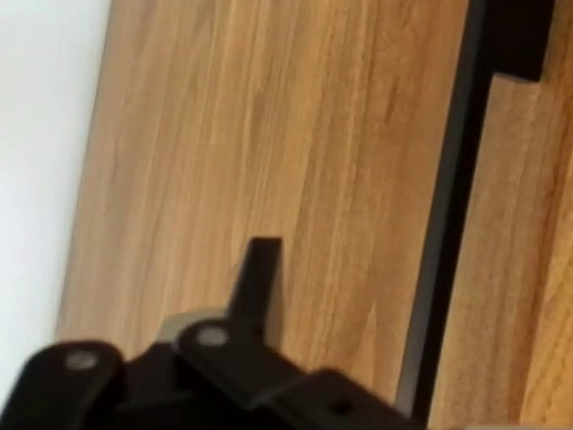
In camera coordinates, point (154,68) has a depth of 60.9 centimeters.
The distance from point (0,250) to point (164,265) is 27.3 centimeters.
Point (325,183) sits 37.8 centimeters from the camera.
The estimated depth of point (0,250) from the camera is 73.9 centimeters.
Seen from the camera, point (58,74) lies at a depth of 73.2 centimeters.
